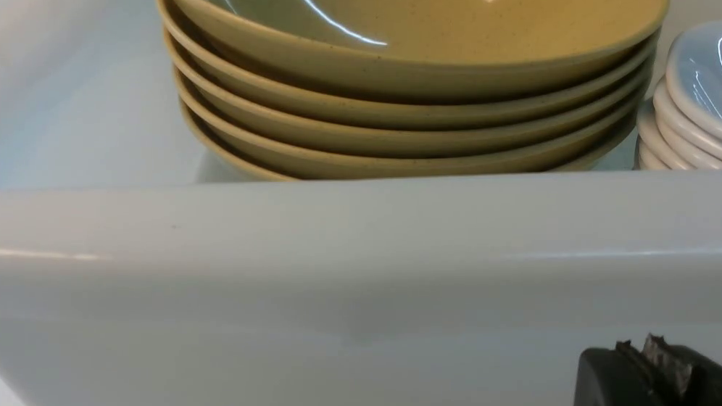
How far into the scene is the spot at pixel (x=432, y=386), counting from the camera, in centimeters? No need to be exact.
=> 18 cm
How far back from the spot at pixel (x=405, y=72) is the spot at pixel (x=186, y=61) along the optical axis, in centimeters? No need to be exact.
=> 7 cm
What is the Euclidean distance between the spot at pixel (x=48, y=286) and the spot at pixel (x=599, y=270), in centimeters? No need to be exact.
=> 11 cm
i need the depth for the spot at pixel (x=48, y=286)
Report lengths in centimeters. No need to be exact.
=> 14 cm
